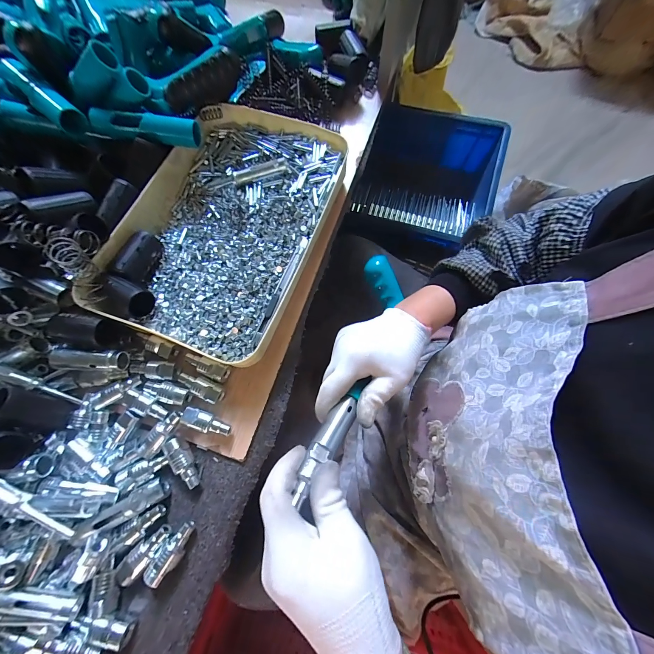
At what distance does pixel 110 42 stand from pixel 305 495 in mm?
603

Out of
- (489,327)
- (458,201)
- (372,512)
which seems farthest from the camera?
(458,201)

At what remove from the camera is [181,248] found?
14.38 inches

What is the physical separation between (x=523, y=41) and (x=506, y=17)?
0.125 m

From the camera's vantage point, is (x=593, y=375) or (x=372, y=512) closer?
(x=593, y=375)

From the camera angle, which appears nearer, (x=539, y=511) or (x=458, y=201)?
(x=539, y=511)

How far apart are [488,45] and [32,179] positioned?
1804 millimetres

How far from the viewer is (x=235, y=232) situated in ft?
1.166

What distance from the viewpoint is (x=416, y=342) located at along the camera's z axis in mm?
279

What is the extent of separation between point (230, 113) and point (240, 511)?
20.03 inches

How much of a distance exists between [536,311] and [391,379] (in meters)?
0.126

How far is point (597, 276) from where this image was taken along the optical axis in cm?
19.5

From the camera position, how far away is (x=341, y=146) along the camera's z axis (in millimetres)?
370

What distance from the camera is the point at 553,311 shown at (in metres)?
0.207

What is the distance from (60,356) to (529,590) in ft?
1.427

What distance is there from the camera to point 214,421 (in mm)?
294

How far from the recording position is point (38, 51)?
1.042 feet

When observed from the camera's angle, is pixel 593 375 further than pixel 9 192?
No

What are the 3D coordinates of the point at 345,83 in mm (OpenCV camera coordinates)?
(27, -367, 425)

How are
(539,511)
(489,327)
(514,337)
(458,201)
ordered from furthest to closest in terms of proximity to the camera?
(458,201) > (489,327) > (514,337) > (539,511)

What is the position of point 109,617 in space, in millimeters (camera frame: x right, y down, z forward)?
(-194, 260, 252)

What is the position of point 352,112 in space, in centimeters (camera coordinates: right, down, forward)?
(4.1, -34.3, 45.1)

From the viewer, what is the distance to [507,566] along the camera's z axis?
174 mm
